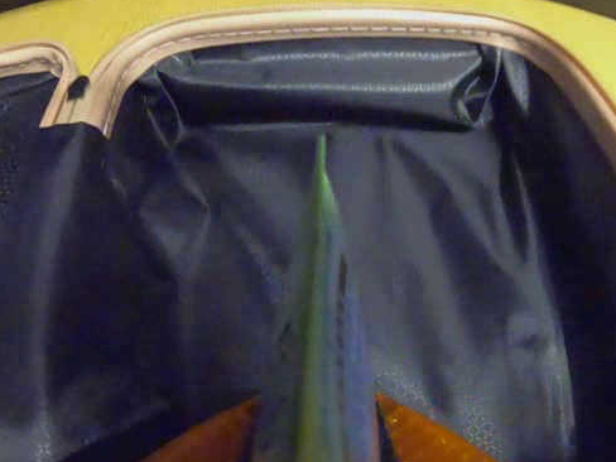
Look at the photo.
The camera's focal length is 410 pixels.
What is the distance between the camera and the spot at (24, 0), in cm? 25.5 cm
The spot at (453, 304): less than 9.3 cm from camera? No
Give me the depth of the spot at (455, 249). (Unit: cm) 20.1 cm
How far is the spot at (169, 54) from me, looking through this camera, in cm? 17.2 cm
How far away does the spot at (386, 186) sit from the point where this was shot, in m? 0.213 m
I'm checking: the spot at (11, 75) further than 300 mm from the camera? No
